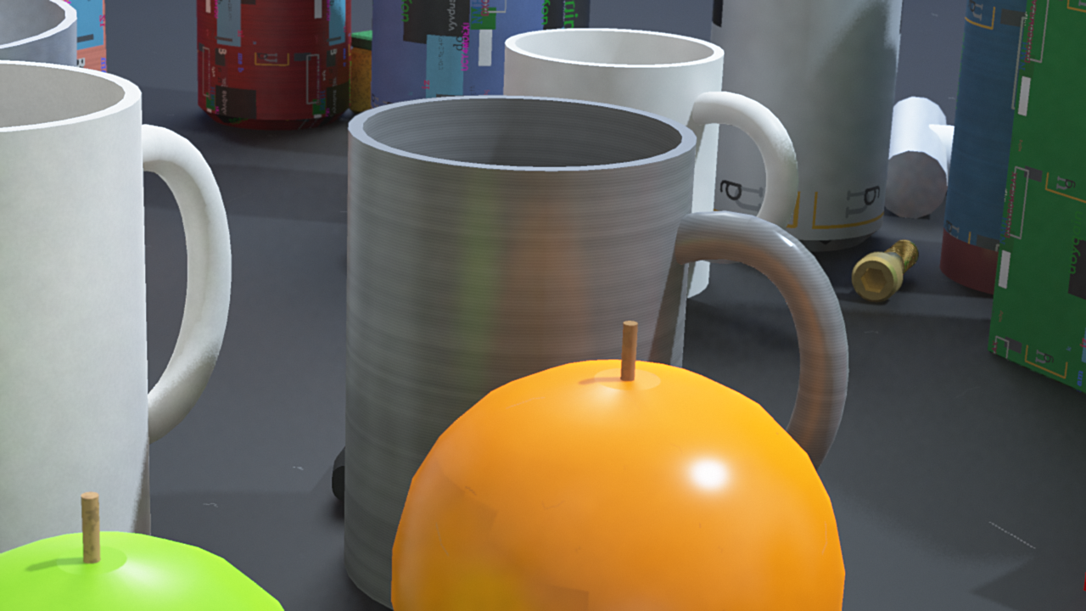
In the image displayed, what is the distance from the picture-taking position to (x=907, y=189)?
749 mm

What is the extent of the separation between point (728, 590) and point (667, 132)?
139mm

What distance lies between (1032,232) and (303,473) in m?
0.23

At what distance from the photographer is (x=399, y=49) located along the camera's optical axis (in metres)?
0.69

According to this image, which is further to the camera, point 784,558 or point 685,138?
point 685,138

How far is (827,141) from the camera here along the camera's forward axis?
682mm

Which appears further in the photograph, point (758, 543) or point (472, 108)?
point (472, 108)

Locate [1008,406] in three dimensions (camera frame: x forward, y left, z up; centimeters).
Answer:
(55.1, -13.1, -2.9)

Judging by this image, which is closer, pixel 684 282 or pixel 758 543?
pixel 758 543

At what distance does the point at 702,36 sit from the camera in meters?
1.15

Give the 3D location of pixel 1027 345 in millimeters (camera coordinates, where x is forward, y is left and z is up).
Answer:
(581, -144, -12)

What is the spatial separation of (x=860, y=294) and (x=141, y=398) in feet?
1.01

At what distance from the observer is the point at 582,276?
38.5 centimetres

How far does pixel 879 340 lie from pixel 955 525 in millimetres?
142

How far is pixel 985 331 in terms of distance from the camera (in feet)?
2.03

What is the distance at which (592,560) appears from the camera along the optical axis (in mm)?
310

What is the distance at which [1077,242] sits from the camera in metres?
0.56

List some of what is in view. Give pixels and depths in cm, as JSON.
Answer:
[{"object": "mug", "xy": [92, 299], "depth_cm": 37.4}]
